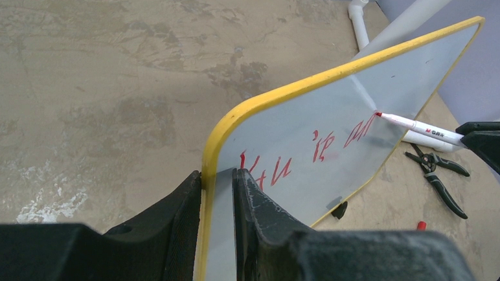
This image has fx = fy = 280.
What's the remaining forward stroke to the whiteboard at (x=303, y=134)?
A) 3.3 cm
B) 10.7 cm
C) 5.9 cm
A)
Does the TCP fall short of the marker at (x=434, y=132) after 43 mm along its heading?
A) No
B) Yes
B)
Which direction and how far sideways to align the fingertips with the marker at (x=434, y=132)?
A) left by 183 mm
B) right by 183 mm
B)
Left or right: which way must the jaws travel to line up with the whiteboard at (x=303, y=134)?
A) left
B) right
B)
